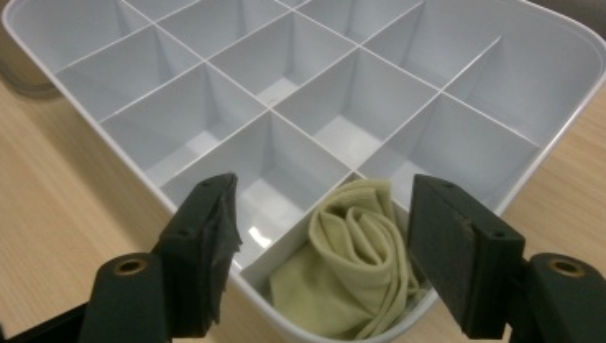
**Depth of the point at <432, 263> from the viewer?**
around 3.5 inches

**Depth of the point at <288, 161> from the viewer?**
around 8.9 inches

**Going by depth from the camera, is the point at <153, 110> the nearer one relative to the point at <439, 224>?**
no

